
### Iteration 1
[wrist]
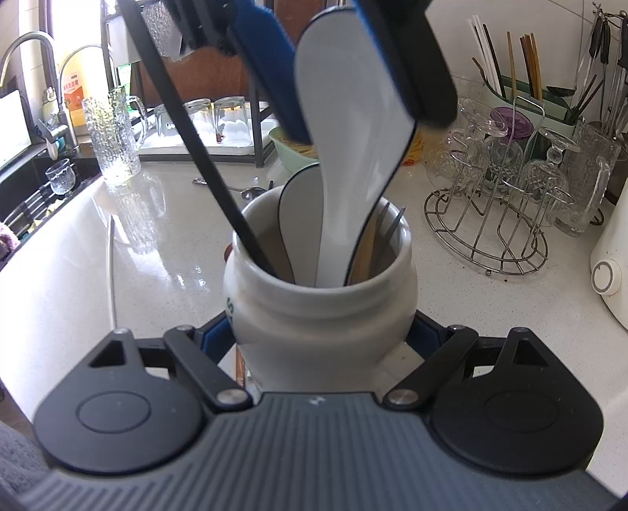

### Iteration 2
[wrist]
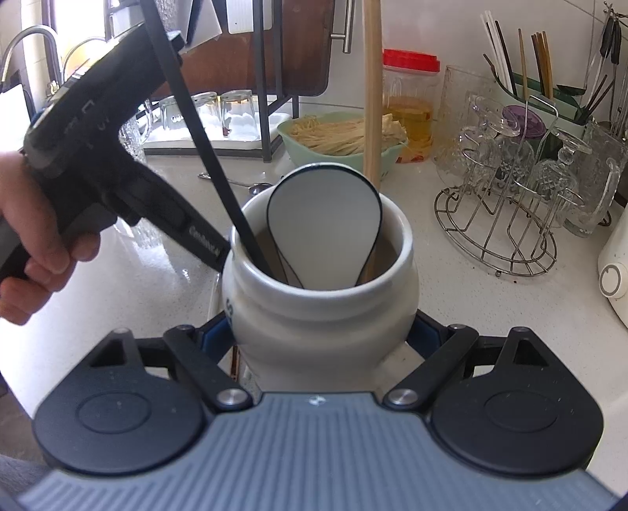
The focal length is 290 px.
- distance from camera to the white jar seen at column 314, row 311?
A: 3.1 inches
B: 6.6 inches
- A
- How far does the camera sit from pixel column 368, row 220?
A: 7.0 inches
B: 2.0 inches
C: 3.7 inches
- C
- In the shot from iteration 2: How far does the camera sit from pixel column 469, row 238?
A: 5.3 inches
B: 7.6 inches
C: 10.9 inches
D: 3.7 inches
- C
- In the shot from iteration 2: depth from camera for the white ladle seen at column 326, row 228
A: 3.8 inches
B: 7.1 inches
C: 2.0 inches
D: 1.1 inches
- A
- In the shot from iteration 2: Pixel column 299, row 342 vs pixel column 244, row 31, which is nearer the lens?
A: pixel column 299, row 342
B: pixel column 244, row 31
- A
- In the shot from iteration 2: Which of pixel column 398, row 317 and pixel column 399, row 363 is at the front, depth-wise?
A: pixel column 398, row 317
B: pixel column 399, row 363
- A
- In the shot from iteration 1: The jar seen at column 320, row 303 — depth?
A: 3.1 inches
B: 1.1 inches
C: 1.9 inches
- A
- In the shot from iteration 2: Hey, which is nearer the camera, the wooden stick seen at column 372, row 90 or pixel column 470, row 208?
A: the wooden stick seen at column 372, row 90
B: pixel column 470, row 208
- A
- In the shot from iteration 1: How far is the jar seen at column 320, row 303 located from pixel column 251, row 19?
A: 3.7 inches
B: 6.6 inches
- A
